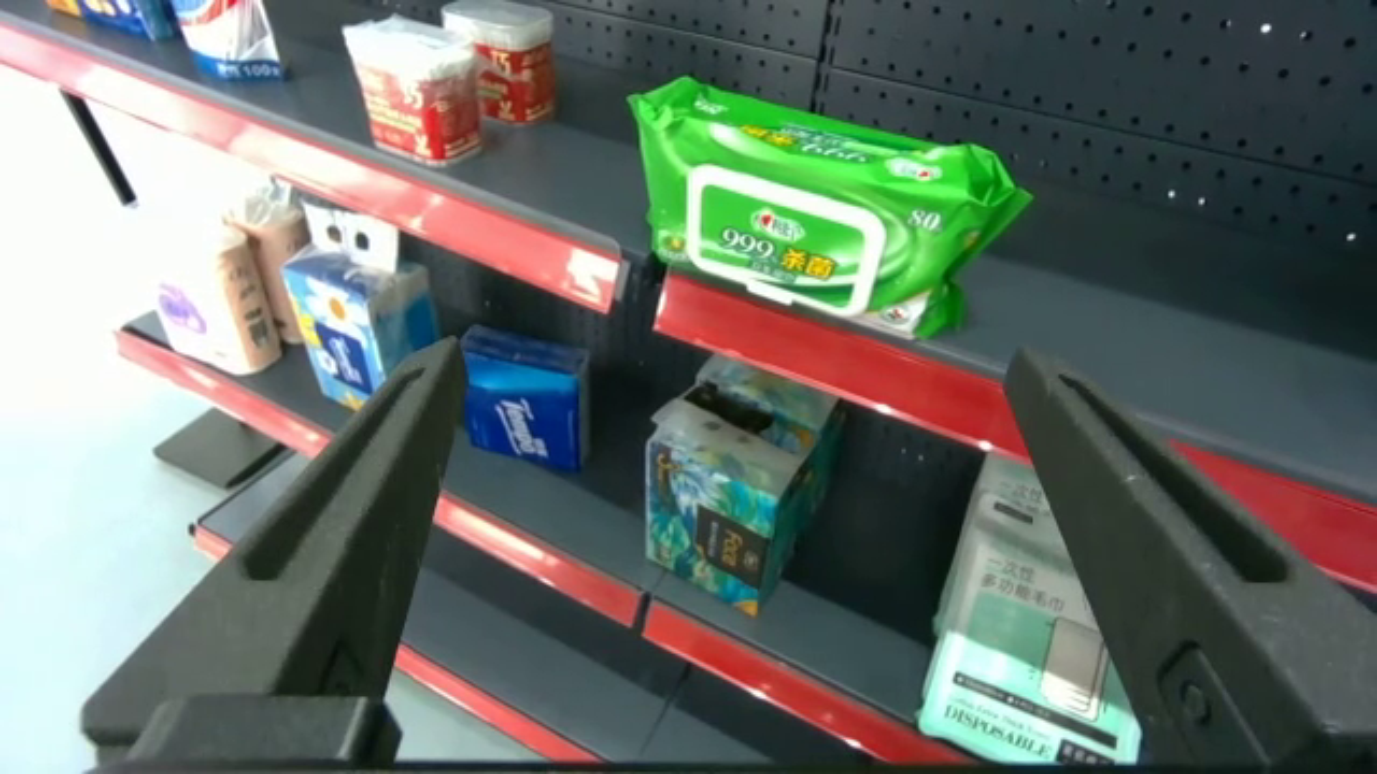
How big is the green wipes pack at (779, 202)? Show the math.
Actual size ≈ 19.3 cm
Edges: (645, 171), (982, 250)
Apparent size = √((982 - 645)² + (250 - 171)²) = 346 px
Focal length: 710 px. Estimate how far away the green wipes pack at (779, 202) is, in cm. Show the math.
Distance from the camera = focal length · actual size / apparent size = 710 · 19.3 / 346 = 39.6 cm
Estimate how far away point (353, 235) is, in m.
0.830
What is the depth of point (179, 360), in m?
1.100
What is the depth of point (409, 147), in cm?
54.4
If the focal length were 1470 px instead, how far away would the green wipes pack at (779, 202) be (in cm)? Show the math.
Distance from the camera = focal length · actual size / apparent size = 1470 · 19.3 / 346 = 82.0 cm
